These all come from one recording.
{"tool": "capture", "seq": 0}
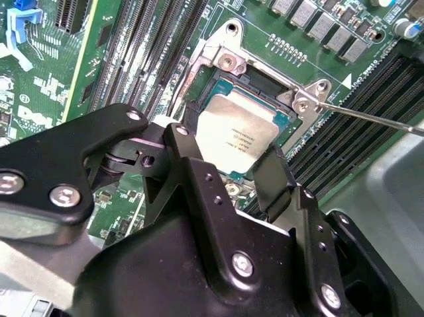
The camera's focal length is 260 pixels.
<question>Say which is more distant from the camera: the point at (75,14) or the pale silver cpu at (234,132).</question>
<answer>Farther: the pale silver cpu at (234,132)</answer>
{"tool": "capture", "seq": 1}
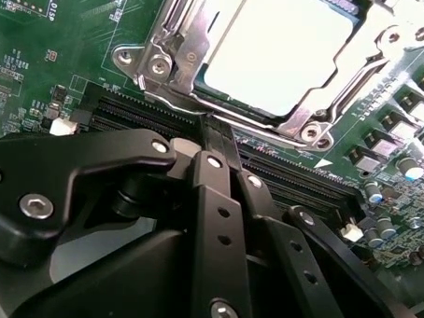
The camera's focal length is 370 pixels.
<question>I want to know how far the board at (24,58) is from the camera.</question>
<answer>Its depth is about 134 millimetres.</answer>
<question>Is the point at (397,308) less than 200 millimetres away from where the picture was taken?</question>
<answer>yes</answer>
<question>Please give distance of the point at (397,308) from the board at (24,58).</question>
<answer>roughly 144 millimetres</answer>
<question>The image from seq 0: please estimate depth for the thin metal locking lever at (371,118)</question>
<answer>It's 107 millimetres away.</answer>
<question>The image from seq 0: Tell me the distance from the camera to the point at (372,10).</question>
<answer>The point at (372,10) sits about 117 millimetres away.</answer>
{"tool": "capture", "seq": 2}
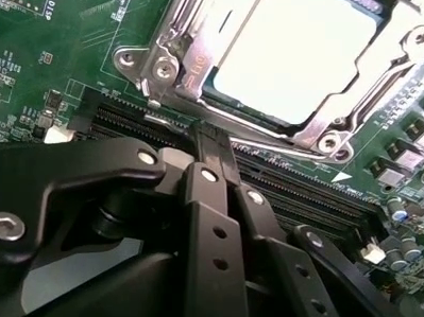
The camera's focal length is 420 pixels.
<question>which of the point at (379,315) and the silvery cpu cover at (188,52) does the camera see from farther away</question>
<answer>The farther one is the silvery cpu cover at (188,52).</answer>
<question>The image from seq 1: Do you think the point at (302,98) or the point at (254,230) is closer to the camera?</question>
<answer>The nearer one is the point at (254,230).</answer>
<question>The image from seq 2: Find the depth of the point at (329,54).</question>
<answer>About 142 millimetres.</answer>
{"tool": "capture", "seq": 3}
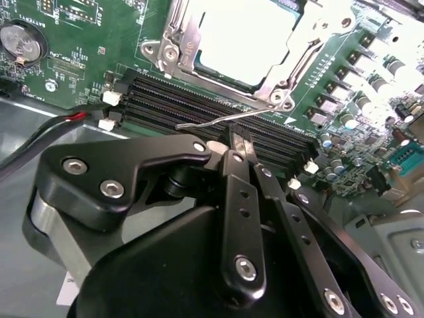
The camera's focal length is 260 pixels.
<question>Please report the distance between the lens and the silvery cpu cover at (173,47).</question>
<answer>Its depth is about 143 millimetres.</answer>
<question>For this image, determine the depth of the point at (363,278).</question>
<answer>That's 87 millimetres.</answer>
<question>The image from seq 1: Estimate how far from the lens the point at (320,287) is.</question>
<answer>The depth is 84 millimetres.</answer>
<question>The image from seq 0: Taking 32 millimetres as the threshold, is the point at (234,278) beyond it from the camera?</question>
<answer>yes</answer>
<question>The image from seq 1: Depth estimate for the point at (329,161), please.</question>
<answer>Looks like 178 millimetres.</answer>
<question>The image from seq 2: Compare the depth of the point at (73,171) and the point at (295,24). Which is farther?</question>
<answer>My answer is the point at (295,24).</answer>
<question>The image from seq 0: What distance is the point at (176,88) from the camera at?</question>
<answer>Approximately 139 millimetres.</answer>
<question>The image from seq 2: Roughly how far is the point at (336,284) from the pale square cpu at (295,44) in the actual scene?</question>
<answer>Roughly 75 millimetres.</answer>
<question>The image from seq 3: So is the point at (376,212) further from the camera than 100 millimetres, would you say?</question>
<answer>yes</answer>
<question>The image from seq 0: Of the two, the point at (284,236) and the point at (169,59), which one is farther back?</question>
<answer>The point at (169,59) lies farther out.</answer>
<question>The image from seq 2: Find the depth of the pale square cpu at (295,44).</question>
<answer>Its depth is about 138 millimetres.</answer>
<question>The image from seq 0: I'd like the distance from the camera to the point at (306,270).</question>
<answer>Roughly 76 millimetres from the viewpoint.</answer>
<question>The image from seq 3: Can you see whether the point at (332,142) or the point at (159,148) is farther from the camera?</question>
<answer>I'd go with the point at (332,142).</answer>
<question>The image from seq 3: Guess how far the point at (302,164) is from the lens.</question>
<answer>I'd estimate 192 millimetres.</answer>
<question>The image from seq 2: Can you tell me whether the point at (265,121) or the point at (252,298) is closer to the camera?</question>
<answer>The point at (252,298) is in front.</answer>
